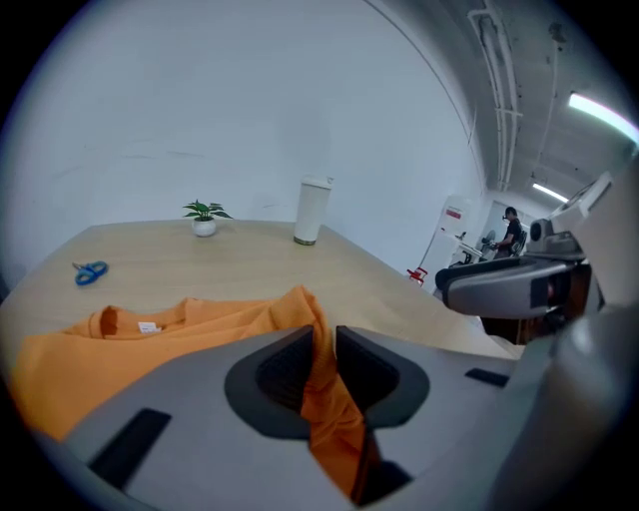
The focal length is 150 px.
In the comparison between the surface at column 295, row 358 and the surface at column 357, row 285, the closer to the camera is the surface at column 295, row 358.
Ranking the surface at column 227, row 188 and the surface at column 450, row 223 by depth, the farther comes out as the surface at column 450, row 223.
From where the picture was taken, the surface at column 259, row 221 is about 546 mm away.
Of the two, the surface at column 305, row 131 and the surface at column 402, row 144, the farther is the surface at column 402, row 144.
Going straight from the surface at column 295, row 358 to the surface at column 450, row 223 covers 2038 mm.
